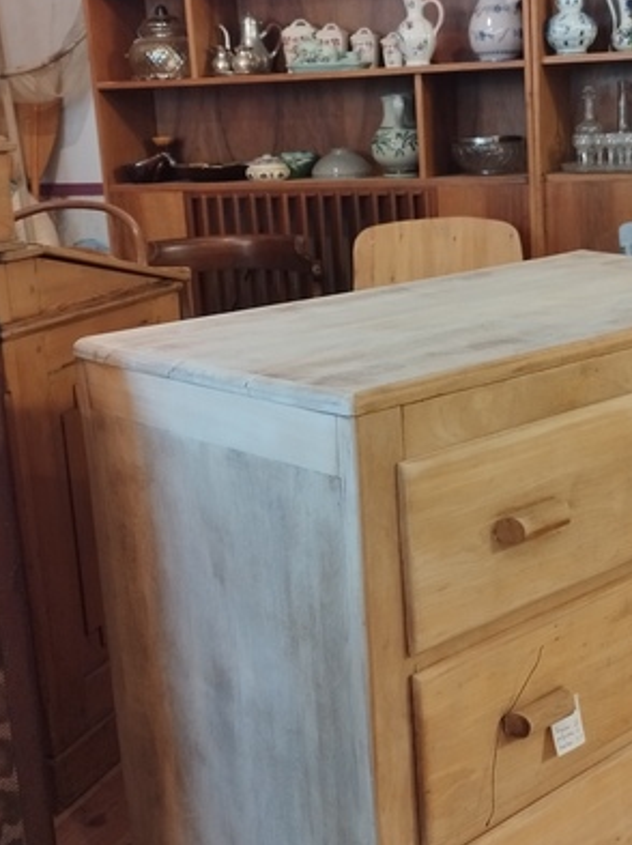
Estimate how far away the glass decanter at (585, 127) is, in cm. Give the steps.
Edge pixels: (591, 84), (582, 169)
True span ≈ 25.9 cm
Span in the image = √((591 − 582)² + (169 − 84)²) = 85 px
Focal length ≈ 1190 px
Depth = focal length × true span ÷ span in the image = 1190 × 25.9 ÷ 85 = 362.6 cm
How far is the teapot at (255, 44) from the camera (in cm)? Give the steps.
Edge pixels: (251, 15), (251, 74)
True span ≈ 19.0 cm
Span in the image = 74 − 15 = 59 px
Depth = focal length × true span ÷ span in the image = 1190 × 19.0 ÷ 59 = 383.2 cm
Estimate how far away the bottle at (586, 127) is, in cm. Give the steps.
Edge pixels: (592, 85), (583, 169)
True span ≈ 25.6 cm
Span in the image = √((592 − 583)² + (169 − 85)²) = 84 px
Depth = focal length × true span ÷ span in the image = 1190 × 25.6 ÷ 84 = 362.7 cm
